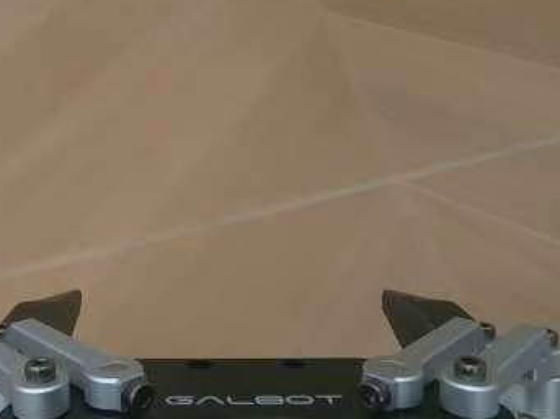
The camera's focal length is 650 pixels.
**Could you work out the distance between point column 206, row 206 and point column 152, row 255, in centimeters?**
Looks like 5.2cm.

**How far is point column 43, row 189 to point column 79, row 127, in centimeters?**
Around 6.9cm, point to point.

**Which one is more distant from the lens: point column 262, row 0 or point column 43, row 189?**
It would be point column 262, row 0.

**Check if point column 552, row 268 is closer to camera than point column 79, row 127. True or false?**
true

